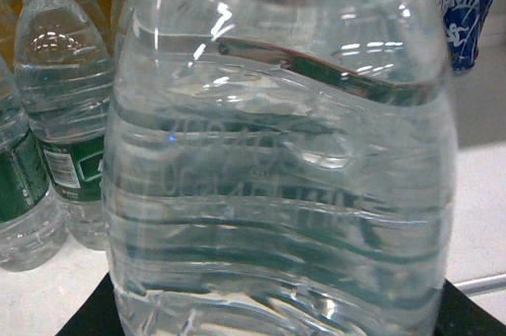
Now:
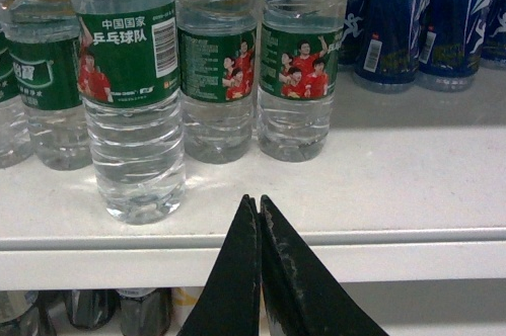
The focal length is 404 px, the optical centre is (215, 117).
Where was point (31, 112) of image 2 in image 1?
out of view
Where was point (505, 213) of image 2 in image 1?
[472, 261]
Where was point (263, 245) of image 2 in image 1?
on the gripper
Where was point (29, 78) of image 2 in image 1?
out of view
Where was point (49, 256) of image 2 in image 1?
out of view
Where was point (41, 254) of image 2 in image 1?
out of view
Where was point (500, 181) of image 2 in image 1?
[463, 221]
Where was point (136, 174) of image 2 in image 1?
hidden
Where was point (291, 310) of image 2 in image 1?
on the gripper
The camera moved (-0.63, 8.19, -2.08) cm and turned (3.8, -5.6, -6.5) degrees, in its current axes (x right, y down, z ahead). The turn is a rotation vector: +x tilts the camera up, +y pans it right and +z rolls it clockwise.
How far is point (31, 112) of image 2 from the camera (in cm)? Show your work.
Same point in image 1: out of view, so can't triangulate
Depth by eye ≈ 31.5 cm
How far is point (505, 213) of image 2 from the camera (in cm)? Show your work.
Same point in image 1: (472, 261)
Lens distortion: small
With the camera's turn undone = (472, 261) rotated by (-3.8, 5.6, 6.5) degrees = (518, 337)
Parallax in y = 337 - 213 = 124 px
Pixels from centre = 337 - 117 = 220 px
Depth = (focal length × move down - pixels from centre × move ahead) / parallax = (404 × 8.19 - 220 × (-2.08)) / 124 = (3308.76 - (-457.6)) / 124 = 3766.36 / 124 = 30.4 cm
